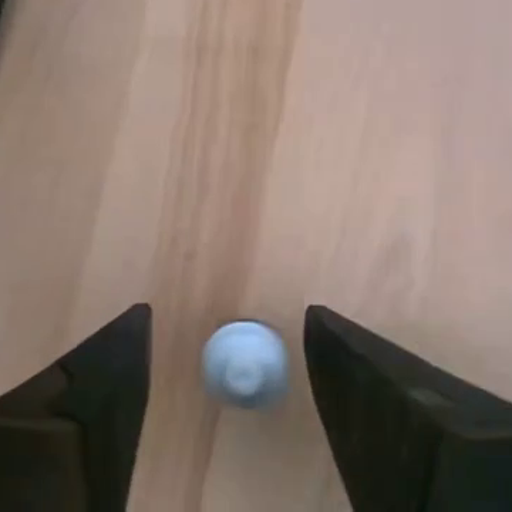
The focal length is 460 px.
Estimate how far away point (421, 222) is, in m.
0.118
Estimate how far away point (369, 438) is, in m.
0.082
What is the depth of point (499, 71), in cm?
12.2
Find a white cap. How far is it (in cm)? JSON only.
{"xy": [243, 366], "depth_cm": 9.1}
